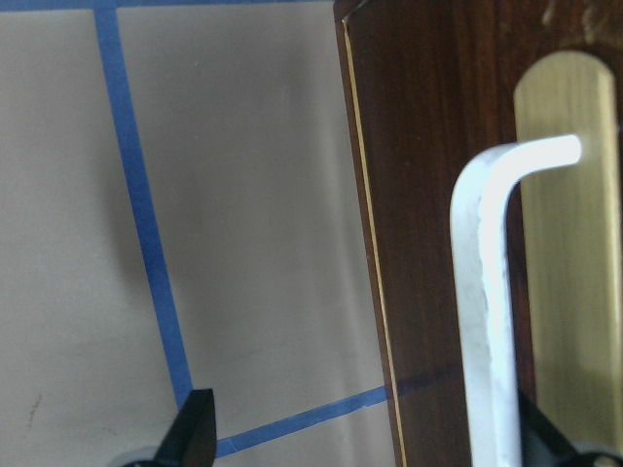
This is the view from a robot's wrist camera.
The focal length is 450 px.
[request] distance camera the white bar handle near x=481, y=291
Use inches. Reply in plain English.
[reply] About 4.8 inches.
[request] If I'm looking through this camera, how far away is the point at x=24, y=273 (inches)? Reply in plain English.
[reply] Looks like 8.6 inches.
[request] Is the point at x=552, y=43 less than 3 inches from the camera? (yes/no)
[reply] No.
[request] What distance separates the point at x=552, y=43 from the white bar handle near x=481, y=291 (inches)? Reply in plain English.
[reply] My estimate is 2.8 inches.
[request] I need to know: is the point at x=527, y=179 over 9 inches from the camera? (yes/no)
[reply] No.
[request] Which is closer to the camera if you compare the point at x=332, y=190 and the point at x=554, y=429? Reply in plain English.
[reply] It's the point at x=554, y=429.
